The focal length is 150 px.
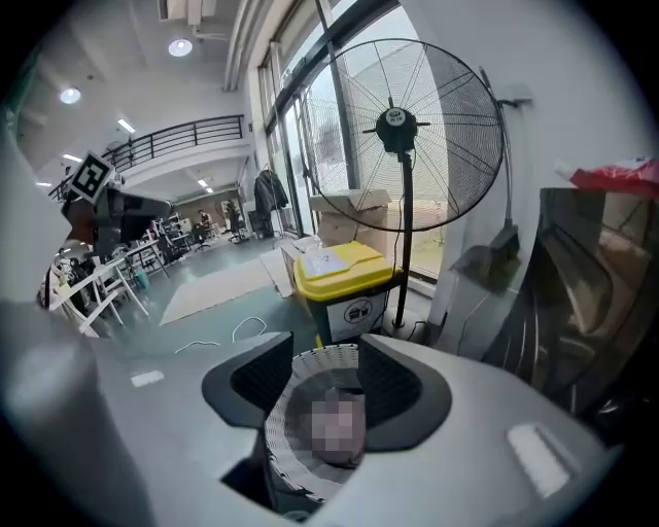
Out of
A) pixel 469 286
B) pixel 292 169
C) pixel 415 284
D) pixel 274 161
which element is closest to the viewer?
pixel 469 286

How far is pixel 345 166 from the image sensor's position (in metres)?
1.504

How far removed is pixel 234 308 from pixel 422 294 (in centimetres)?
169.2

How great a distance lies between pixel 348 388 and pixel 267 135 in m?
4.354

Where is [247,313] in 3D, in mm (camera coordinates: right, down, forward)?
(-671, 484, 1238)

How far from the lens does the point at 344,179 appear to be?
1.596m

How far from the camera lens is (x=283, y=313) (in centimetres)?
118.7

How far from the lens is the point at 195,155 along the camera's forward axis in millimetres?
2895

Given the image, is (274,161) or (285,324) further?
(274,161)

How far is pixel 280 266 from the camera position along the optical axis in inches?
80.15

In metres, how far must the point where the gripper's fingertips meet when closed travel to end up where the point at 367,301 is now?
0.498

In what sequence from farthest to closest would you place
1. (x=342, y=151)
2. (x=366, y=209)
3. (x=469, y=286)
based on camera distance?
(x=342, y=151) > (x=366, y=209) > (x=469, y=286)

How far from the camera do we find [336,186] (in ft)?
5.796

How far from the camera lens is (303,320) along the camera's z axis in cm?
108.1

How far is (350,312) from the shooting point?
0.565 meters

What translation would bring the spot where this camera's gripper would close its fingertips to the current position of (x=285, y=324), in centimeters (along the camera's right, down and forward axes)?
(-27.6, 43.4, 96.0)

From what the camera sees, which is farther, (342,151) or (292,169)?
(292,169)

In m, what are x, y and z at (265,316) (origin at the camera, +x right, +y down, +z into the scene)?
(-0.481, 0.474, 1.173)

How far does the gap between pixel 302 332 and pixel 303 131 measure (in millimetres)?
2442

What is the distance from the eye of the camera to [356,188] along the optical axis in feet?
4.666

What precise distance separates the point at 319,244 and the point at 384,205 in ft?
1.796

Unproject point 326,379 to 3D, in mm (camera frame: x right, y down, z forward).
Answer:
(9, 443, 484)

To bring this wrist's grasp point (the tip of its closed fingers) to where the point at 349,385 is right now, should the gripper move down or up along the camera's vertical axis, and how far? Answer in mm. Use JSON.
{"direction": "down", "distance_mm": 446}

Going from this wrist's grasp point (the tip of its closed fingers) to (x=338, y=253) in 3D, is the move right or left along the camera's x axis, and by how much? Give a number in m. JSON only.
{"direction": "right", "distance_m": 0.069}

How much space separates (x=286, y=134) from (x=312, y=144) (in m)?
0.954

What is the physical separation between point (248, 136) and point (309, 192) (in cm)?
299.4
